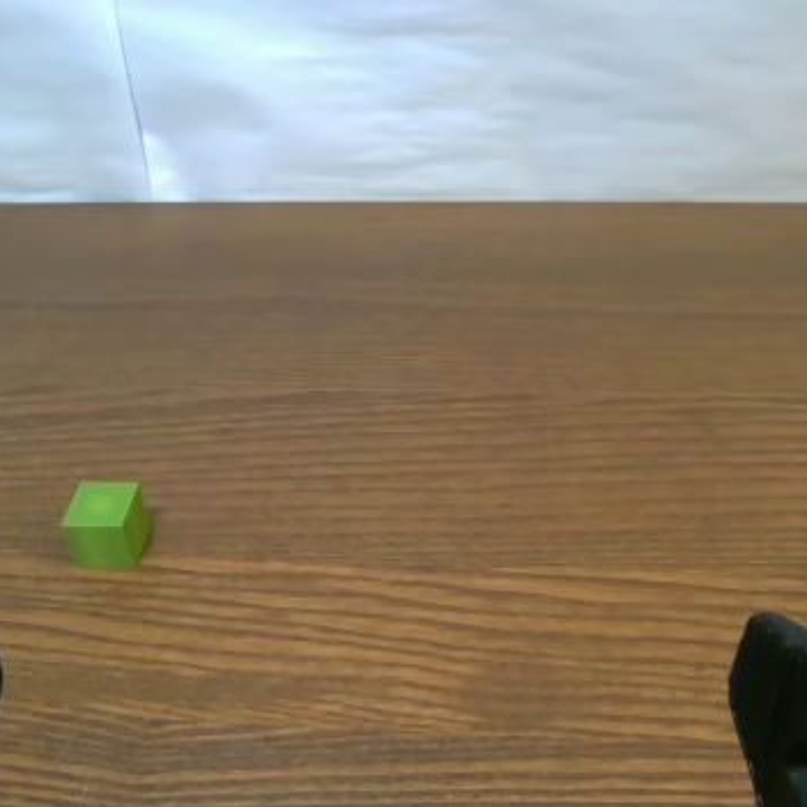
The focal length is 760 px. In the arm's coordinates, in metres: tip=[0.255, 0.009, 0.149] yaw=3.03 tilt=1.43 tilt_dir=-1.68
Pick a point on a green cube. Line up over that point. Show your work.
Green cube: at (102, 527)
Going straight down, the gripper lands: below the image
Offset right in the image ≈ -0.116 m
Offset up in the image ≈ 0.163 m
Image right, in the arm's axes = (cos(yaw), sin(yaw)) = (cos(3.03), sin(3.03)) = (-0.994, 0.111)
Image up, in the arm's axes = (-sin(yaw), cos(yaw)) = (-0.111, -0.994)
Move = offset right × image right + offset up × image up = -0.116 × (-0.994, 0.111) + 0.163 × (-0.111, -0.994) = (0.097, -0.175) m
New position = tip + move = (0.255, 0.009) + (0.097, -0.175) = (0.352, -0.166) m
Length of the move = √(0.097² + (-0.175)²) = 0.200 m
Lined up to begin with (within 0.02 m)? 0.200 ≥ 0.02, so no
